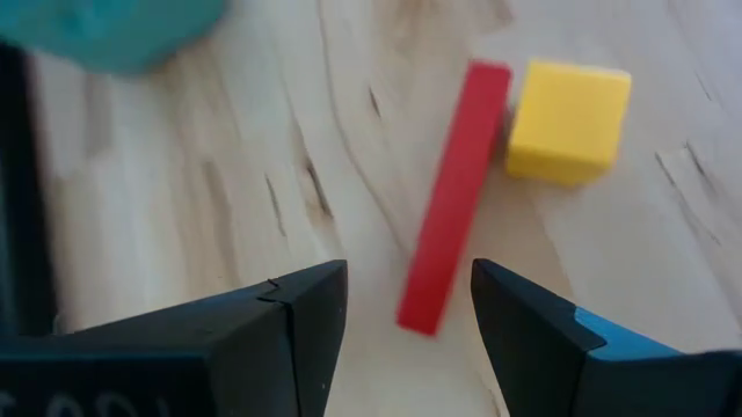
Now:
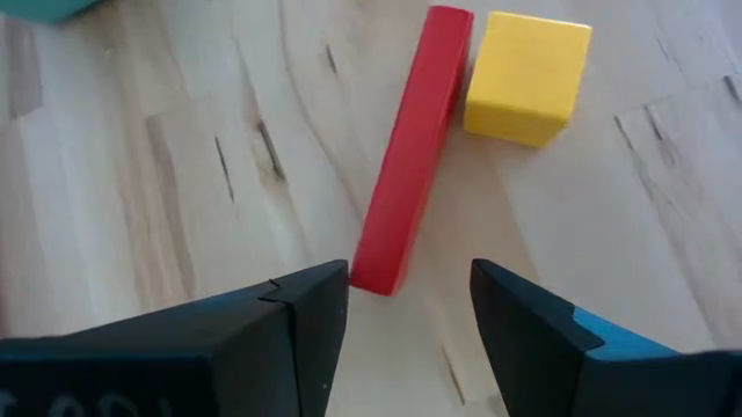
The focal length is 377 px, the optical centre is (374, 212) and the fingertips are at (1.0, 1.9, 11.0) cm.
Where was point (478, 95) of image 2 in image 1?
[521, 143]
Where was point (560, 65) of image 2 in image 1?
[600, 114]
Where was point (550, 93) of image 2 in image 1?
[590, 139]
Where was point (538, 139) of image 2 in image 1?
[579, 179]
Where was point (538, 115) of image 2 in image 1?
[579, 159]
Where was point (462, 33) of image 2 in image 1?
[502, 89]
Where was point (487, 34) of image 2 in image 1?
[528, 86]
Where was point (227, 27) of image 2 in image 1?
[278, 77]
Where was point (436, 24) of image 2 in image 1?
[477, 81]
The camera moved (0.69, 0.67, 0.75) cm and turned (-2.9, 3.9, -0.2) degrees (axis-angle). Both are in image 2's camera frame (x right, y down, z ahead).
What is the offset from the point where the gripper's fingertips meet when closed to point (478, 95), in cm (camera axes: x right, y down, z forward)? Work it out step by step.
Same point in image 1: (521, 143)
Lens distortion: small
Corrected for the turn = (521, 143) rotated by (2.9, -3.9, 0.2) degrees = (494, 125)
Parallax in y = 125 − 95 = 30 px
Pixels from centre = 125 − 212 = -87 px
Depth = (focal length × move down − pixels from centre × move ahead) / parallax = (377 × 0.67 − (-87) × 0.75) / 30 = (252.59 − (-65.25)) / 30 = 317.84 / 30 = 10.6 cm
Right of the camera = (x − centre x) × depth / focal length = (478 − 374) × 10.6 / 377 = 2.9 cm
Down from the camera = (y − centre y) × depth / focal length = (95 − 212) × 10.6 / 377 = -3.3 cm
From the fingertips = (right, down, depth) − fingertips = (2.9, -3.3, 10.6) − (1.0, 1.9, 11.0) = (1.9, -5.2, -0.4) cm
If I closed now, would that point be between the fingertips? no
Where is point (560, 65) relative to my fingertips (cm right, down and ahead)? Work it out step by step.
Same point in image 1: (600, 114)
Lens distortion: small
Corrected for the turn = (600, 114) rotated by (2.9, -3.9, 0.2) degrees = (570, 98)
Parallax in y = 98 − 65 = 33 px
Pixels from centre = 98 − 212 = -114 px
Depth = (focal length × move down − pixels from centre × move ahead) / parallax = (377 × 0.67 − (-114) × 0.75) / 33 = (252.59 − (-85.5)) / 33 = 338.09 / 33 = 10.2 cm
Right of the camera = (x − centre x) × depth / focal length = (560 − 374) × 10.2 / 377 = 5.0 cm
Down from the camera = (y − centre y) × depth / focal length = (65 − 212) × 10.2 / 377 = -4.0 cm
From the fingertips = (right, down, depth) − fingertips = (5.0, -4.0, 10.2) − (1.0, 1.9, 11.0) = (4.0, -5.9, -0.8) cm
If I closed now, would that point be between the fingertips? no
